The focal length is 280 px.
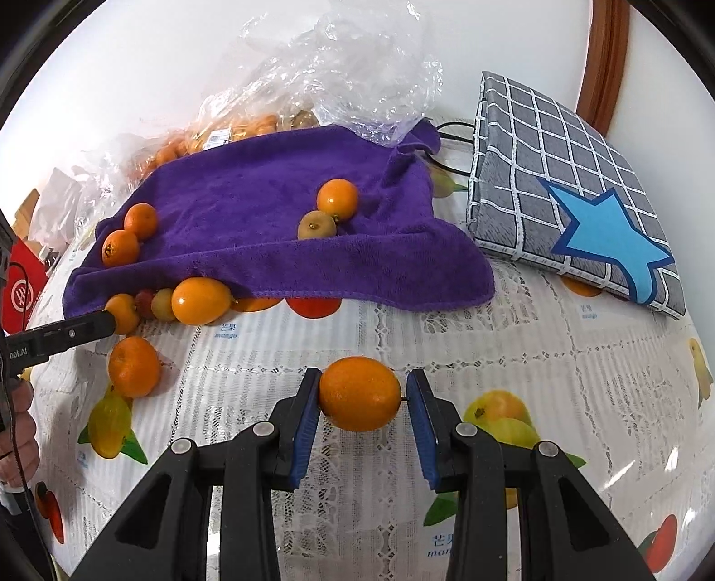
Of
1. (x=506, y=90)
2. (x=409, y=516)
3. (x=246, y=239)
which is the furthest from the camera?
(x=506, y=90)

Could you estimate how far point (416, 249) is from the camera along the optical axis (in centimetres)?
14.4

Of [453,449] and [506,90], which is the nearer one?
[453,449]

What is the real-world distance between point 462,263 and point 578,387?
0.346 feet

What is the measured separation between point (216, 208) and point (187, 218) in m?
0.036

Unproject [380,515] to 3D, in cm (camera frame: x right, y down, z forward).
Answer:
(1.0, 10.0, 9.5)

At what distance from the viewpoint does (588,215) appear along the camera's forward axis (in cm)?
18.4

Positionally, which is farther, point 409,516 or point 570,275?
point 570,275

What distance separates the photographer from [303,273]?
16.1 cm

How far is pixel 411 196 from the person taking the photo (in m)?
0.186

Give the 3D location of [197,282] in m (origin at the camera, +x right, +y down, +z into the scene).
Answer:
(-0.102, -0.007, 0.158)

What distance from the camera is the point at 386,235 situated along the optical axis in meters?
0.148

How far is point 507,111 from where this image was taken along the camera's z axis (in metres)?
0.244

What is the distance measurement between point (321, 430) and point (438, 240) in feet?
0.378

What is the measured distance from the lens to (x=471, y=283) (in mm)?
156

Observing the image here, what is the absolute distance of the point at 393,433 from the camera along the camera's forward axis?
12.1 cm

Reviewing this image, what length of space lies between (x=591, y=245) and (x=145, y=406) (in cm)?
34.1

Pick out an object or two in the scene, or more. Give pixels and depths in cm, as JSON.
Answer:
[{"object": "reddish fruit", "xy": [145, 302], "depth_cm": 16.6}, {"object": "grey checked cushion", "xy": [554, 178], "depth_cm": 21.4}, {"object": "longan", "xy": [316, 225], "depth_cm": 17.8}, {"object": "single mandarin", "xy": [134, 366], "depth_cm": 12.4}, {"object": "purple towel", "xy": [251, 215], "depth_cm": 23.2}, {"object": "oval kumquat", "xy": [359, 394], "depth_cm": 9.8}]
